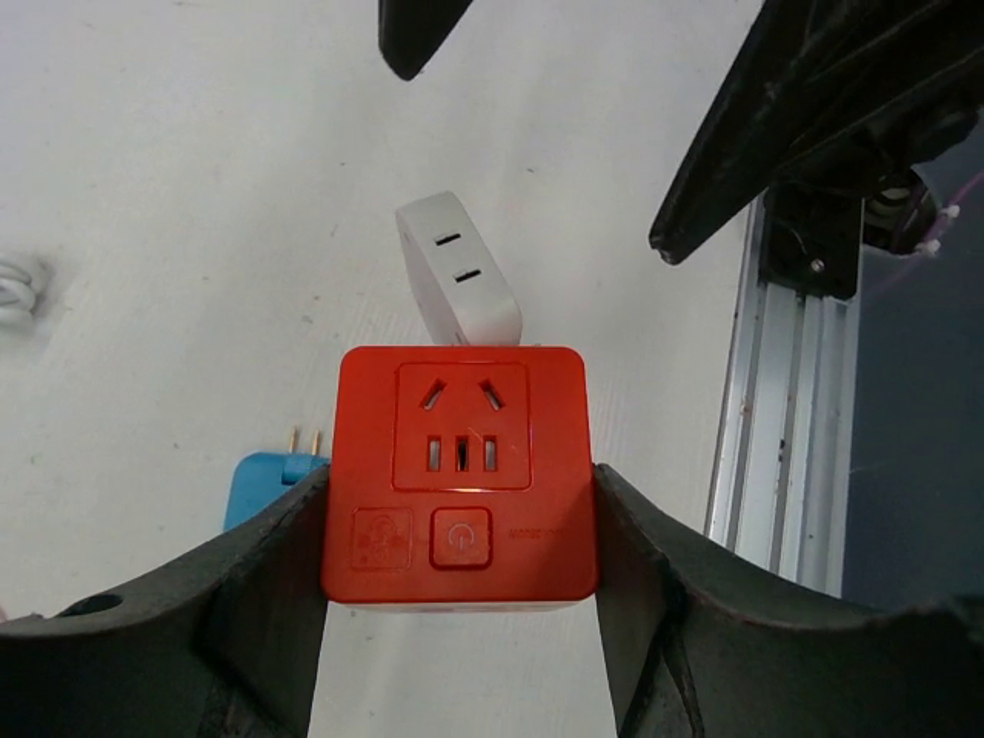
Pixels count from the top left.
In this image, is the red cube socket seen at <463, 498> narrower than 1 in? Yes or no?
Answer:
no
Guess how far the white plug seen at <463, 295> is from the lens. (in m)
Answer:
0.155 m, roughly.
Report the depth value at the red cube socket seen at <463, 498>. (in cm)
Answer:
It's 13.2 cm away.
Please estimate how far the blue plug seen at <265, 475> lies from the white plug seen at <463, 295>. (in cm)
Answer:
Around 21.2 cm, point to point.
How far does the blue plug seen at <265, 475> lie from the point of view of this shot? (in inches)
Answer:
12.5 in from the camera.
